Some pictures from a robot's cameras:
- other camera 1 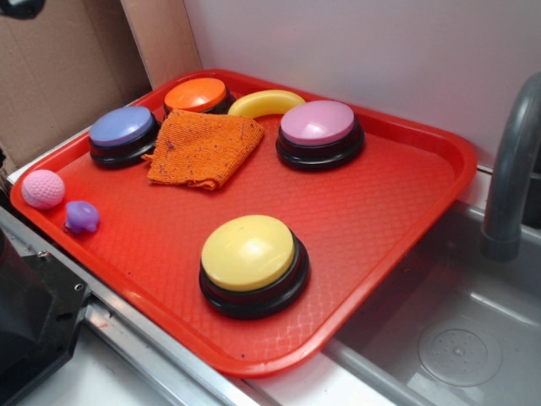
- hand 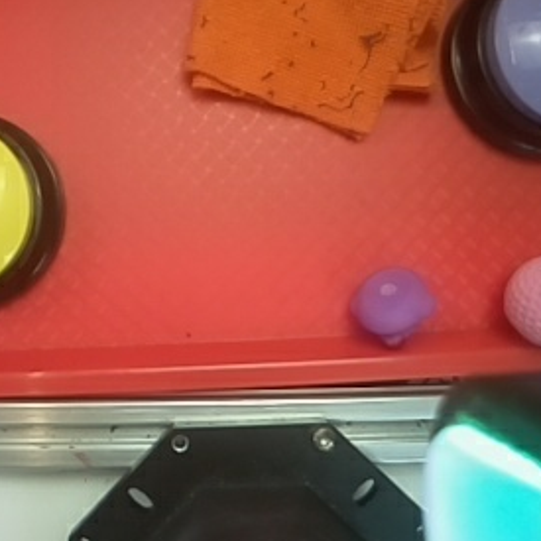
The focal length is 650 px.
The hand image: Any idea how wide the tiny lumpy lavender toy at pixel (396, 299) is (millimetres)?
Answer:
32 mm.
